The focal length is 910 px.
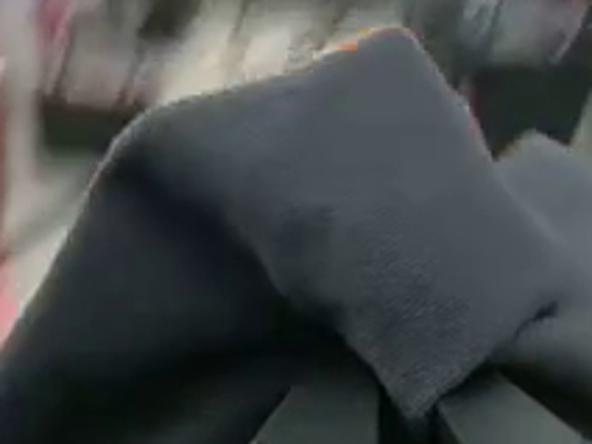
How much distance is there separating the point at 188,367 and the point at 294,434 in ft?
0.114

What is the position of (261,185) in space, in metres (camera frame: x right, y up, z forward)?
(-0.004, 0.004, 0.100)

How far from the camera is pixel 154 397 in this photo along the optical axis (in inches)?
4.36

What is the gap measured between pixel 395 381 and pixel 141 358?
0.034 metres

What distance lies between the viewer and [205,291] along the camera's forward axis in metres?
0.106

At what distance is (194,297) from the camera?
0.107m

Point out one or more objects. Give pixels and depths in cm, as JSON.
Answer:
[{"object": "grey garment", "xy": [381, 286], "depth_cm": 9.4}]

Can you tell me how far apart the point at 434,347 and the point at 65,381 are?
4.6cm

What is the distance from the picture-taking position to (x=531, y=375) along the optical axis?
99 millimetres

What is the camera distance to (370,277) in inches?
3.72

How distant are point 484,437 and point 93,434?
5.5cm

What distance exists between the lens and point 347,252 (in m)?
0.096

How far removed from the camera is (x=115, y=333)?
10.8 centimetres

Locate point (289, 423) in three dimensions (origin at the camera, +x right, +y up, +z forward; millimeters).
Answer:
(-1, -17, 79)

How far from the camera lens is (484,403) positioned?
8.3cm
